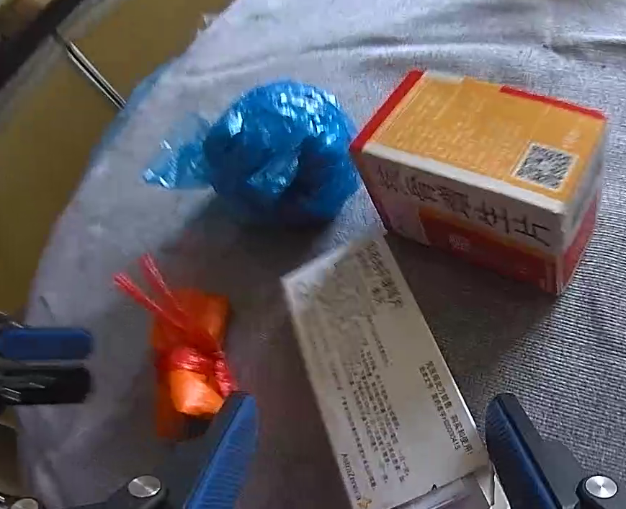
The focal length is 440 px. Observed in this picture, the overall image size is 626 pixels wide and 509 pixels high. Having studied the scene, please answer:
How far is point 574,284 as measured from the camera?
136mm

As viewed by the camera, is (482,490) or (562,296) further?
(562,296)

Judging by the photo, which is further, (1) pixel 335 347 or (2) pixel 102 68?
(2) pixel 102 68

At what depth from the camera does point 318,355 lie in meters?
0.151

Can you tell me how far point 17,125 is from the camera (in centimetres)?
47.1

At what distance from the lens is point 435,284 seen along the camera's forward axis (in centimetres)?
16.5

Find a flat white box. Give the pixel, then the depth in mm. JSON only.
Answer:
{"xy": [389, 400], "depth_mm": 130}

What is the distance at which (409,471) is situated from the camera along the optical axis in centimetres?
11.4

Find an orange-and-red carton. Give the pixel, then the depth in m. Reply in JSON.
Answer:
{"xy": [486, 176], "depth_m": 0.121}

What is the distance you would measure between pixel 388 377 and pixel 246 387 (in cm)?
7.4

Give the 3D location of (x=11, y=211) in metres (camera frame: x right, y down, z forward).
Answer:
(-0.421, -0.065, 0.512)

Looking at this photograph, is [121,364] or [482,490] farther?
[121,364]

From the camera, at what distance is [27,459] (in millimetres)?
240

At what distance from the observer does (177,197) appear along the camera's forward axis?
0.959ft

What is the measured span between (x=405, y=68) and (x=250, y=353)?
0.186 m

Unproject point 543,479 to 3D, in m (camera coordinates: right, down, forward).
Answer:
(0.046, 0.046, 0.074)

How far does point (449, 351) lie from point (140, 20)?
58.3cm

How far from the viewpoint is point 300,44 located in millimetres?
334

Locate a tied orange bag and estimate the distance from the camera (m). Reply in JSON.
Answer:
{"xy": [190, 345], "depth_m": 0.185}

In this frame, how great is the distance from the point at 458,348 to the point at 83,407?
21.9cm

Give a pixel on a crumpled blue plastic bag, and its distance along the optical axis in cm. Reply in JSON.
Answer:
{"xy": [274, 154], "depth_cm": 17.5}
